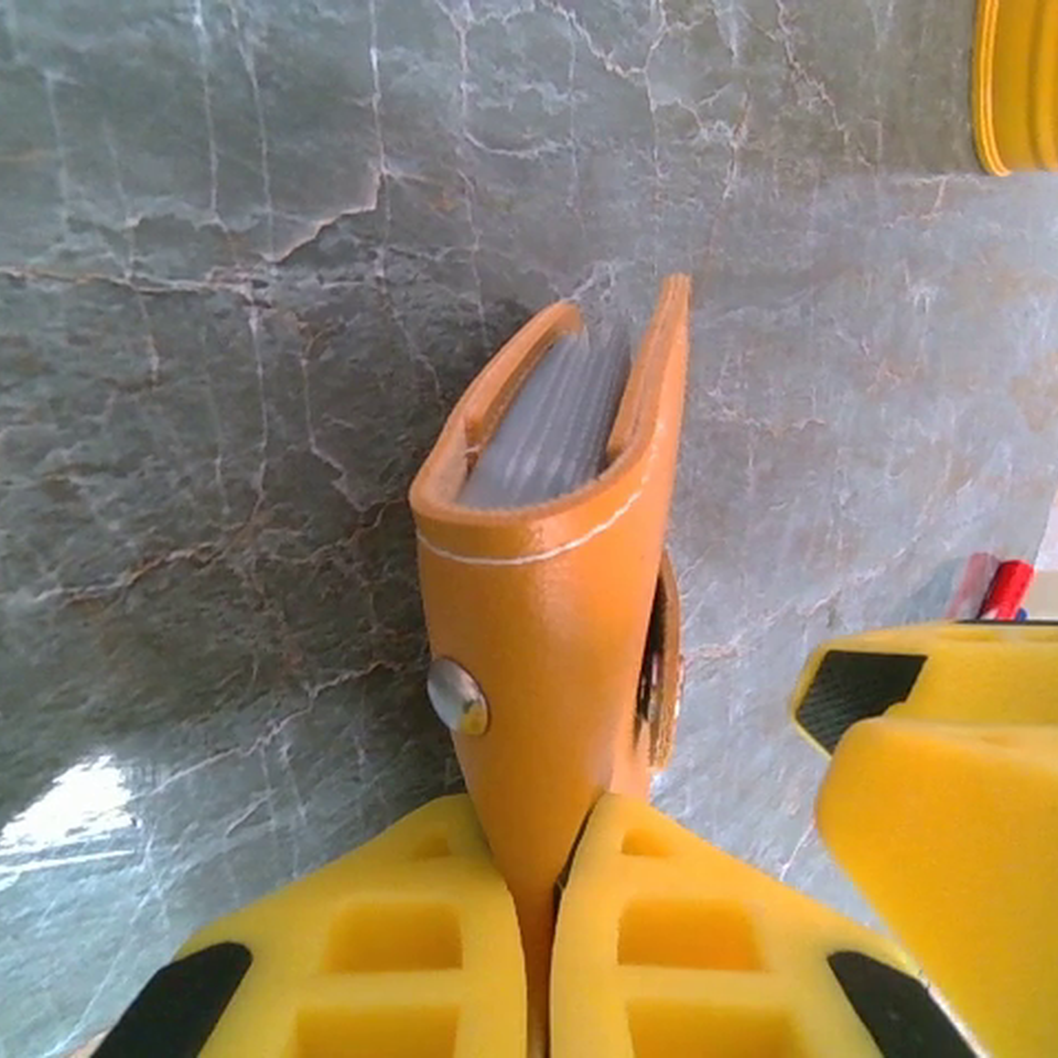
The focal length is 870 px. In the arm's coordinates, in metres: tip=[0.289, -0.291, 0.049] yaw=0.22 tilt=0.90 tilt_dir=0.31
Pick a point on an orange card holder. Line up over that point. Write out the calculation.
Orange card holder: at (558, 549)
Where the gripper would land: (314, 727)
Offset right in the picture ~ -0.008 m (as if seen from straight overhead; perspective puts the point's pixel right of the landing spot)
Offset up in the picture ~ 0.041 m
Picture right, in the arm's axes = (cos(yaw), sin(yaw)) = (cos(0.22), sin(0.22)) = (0.976, 0.218)
Picture up, in the arm's axes = (-sin(yaw), cos(yaw)) = (-0.218, 0.976)
Move = offset right * picture right + offset up * picture up = -0.008 * (0.976, 0.218) + 0.041 * (-0.218, 0.976) = (-0.017, 0.038) m
Target = tip + move = (0.289, -0.291) + (-0.017, 0.038) = (0.272, -0.253) m
Distance to move = sqrt((-0.017)**2 + 0.038**2) = 0.042 m
Lined up already (within 0.02 m)? 0.042 >= 0.02, so no
